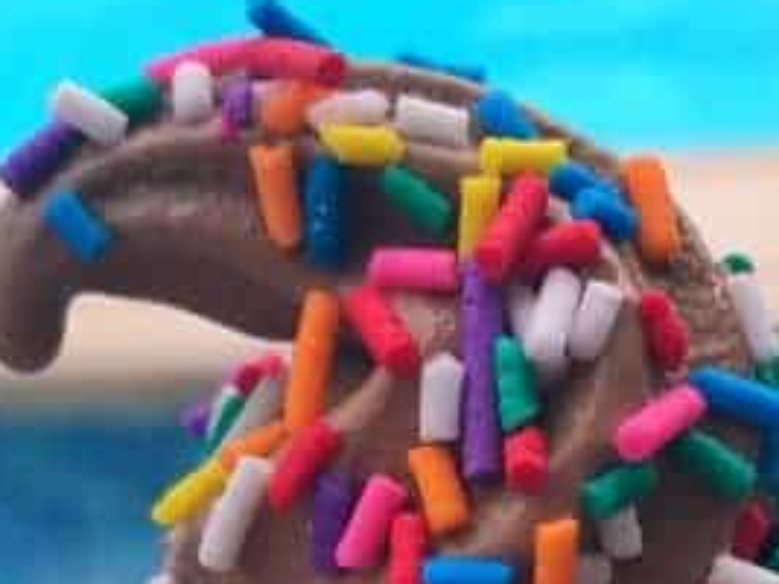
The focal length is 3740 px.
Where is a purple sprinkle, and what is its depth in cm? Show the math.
Pixel: (479, 375)
Edge pixels: (471, 261), (482, 480)
Apparent span = √((482 - 471)² + (480 - 261)²) = 219 px
Physical span ≈ 1.4 cm
Depth = focal length · physical span / apparent span = 3740 · 1.4 / 219 = 23.9 cm
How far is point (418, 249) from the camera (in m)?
0.24
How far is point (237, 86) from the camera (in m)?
0.24
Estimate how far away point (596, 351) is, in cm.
23.3
